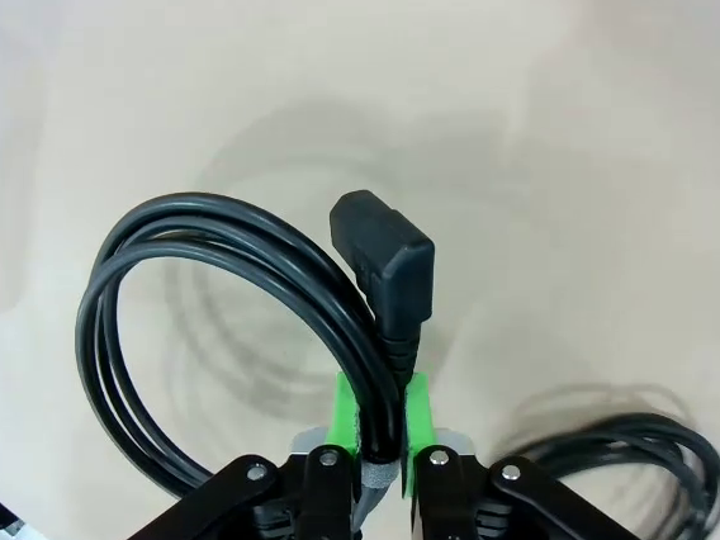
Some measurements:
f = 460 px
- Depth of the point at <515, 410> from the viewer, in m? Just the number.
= 0.206
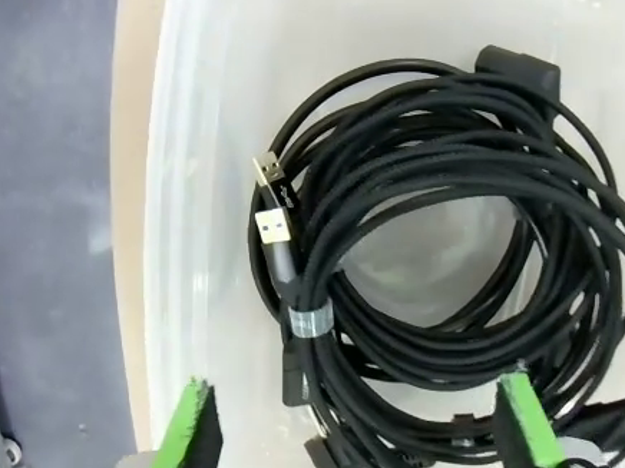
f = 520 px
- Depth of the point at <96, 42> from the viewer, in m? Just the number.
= 1.120
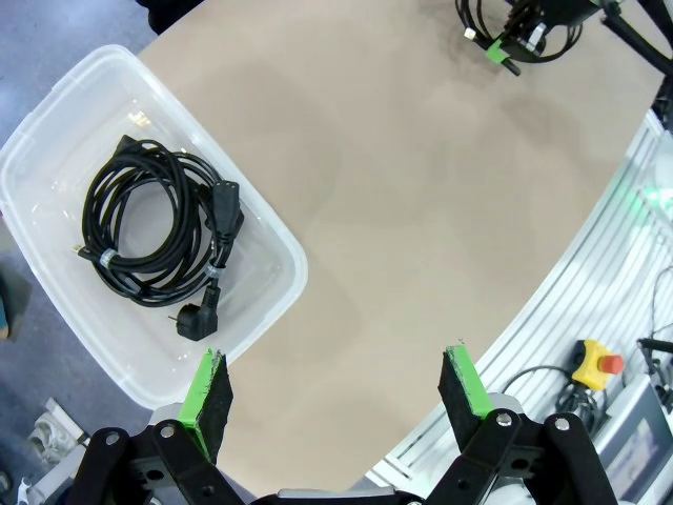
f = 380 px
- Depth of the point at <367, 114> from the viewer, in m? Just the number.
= 0.439
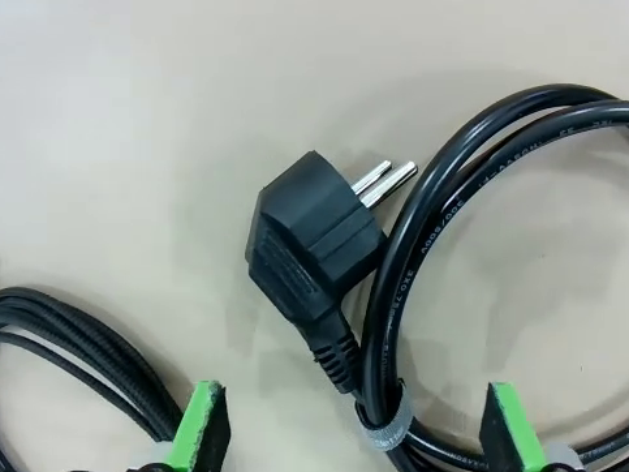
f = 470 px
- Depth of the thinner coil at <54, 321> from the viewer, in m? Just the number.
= 0.158
